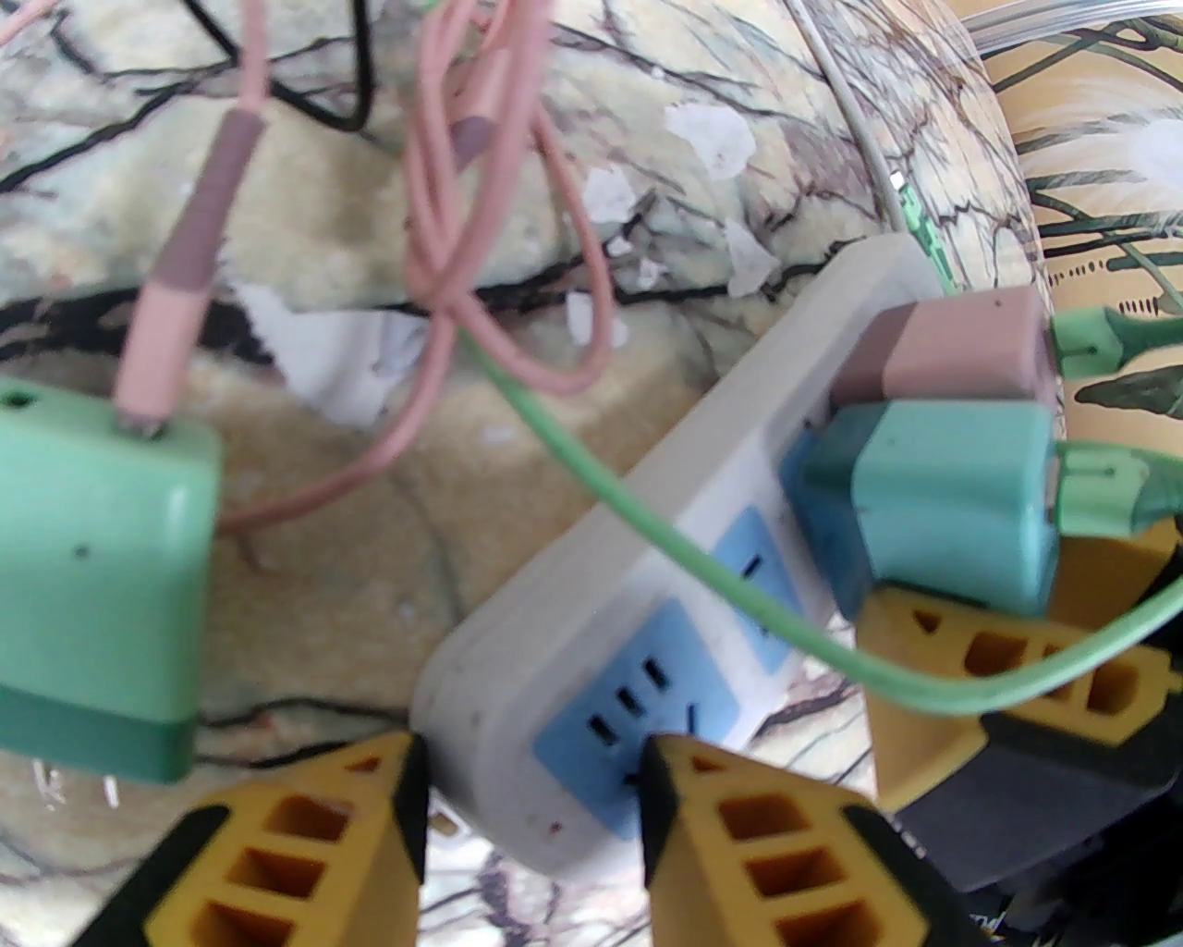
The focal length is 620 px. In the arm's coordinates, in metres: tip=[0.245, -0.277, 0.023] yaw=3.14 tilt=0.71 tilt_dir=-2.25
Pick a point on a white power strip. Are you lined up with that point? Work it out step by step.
White power strip: pixel (480, 704)
Spot straight below the gripper: (506, 740)
Offset right in the picture ~ -0.008 m
Offset up in the picture ~ 0.009 m
Picture right, in the arm's axes = (cos(yaw), sin(yaw)) = (cos(3.14), sin(3.14)) = (-1.000, 0.002)
Picture up, in the arm's axes = (-sin(yaw), cos(yaw)) = (-0.002, -1.000)
Move = offset right * picture right + offset up * picture up = -0.008 * (-1.000, 0.002) + 0.009 * (-0.002, -1.000) = (0.008, -0.009) m
Goal = tip + move = (0.245, -0.277) + (0.008, -0.009) = (0.253, -0.286) m
Distance to move = sqrt(0.008**2 + (-0.009)**2) = 0.012 m
Lined up (within 0.02 m)? 0.012 < 0.02, so yes
